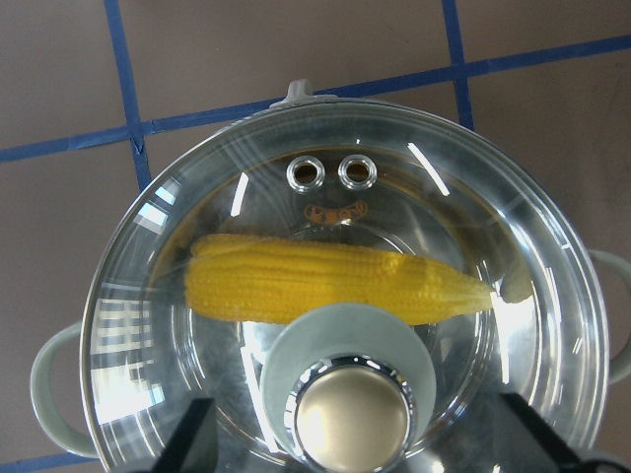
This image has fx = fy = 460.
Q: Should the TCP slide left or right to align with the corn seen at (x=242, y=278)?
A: left
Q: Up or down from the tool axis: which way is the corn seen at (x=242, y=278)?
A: up
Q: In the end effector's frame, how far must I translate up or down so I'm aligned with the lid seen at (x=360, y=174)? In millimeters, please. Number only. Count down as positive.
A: -83
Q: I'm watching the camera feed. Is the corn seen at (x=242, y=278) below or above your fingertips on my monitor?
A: above
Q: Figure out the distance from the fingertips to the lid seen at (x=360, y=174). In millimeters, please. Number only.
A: 111
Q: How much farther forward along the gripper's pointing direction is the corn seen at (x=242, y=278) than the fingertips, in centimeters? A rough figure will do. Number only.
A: 9
